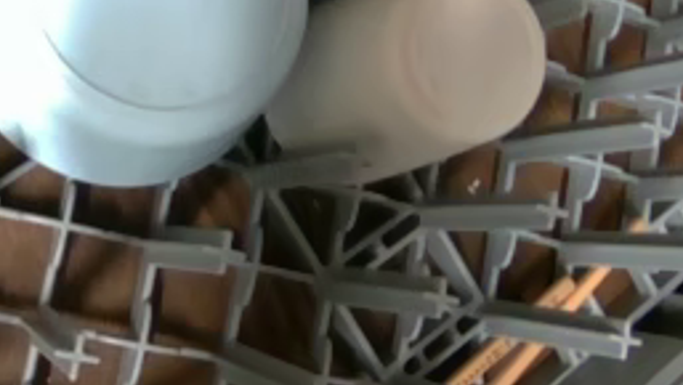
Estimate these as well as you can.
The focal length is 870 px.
Tell me the distance from the viewpoint to the point at column 527, row 25. In m, please. Number only.
Answer: 0.291
Quick one: depth of the point at column 609, row 163? In m, please. Number only.
Answer: 0.434
Calculate the distance from the point at column 322, row 205 to the point at column 596, row 83. In m, please. Number only.
Answer: 0.142
Find which of the point at column 11, row 163 and the point at column 49, row 80 lies farther from the camera.
Answer: point at column 11, row 163
